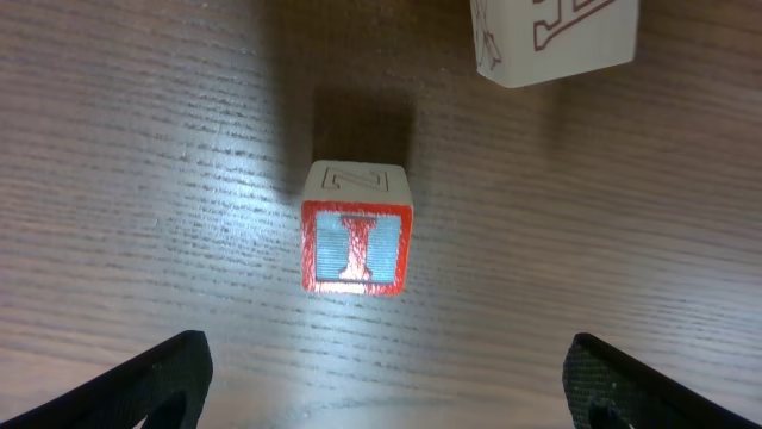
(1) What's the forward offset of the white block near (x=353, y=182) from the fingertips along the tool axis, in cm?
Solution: 3.3 cm
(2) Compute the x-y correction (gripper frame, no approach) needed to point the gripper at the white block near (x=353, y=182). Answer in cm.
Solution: left 0.8 cm, then up 3.2 cm
